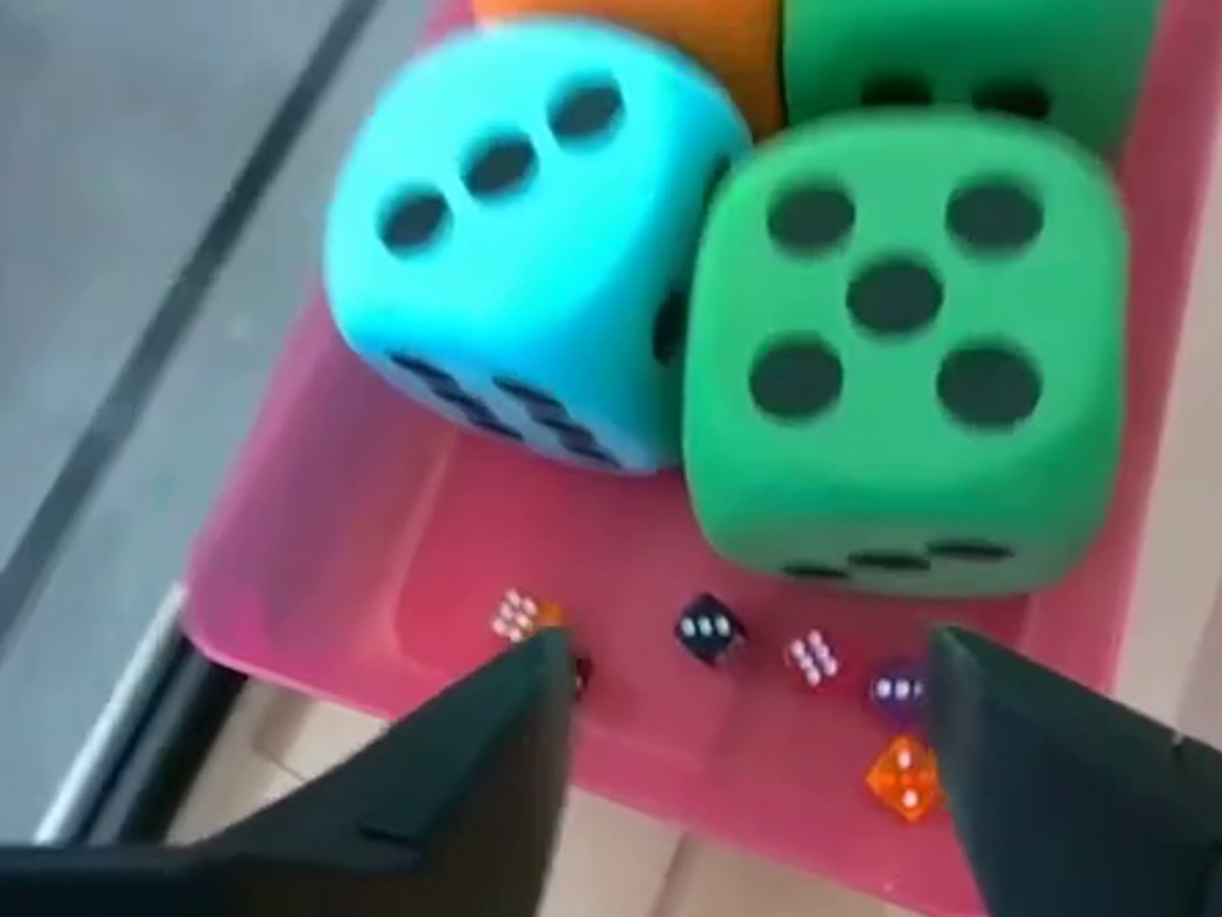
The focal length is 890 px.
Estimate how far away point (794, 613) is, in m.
0.23
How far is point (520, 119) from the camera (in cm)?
18.7
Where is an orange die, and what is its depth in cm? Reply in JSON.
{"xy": [904, 770], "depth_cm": 20.5}
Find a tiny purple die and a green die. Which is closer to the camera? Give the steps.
Tiny purple die: pixel (899, 682), depth: about 21.1 cm
Green die: pixel (904, 361), depth: about 15.4 cm
Comparison: 15.4 < 21.1
Closer to the camera: green die
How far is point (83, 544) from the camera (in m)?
1.37
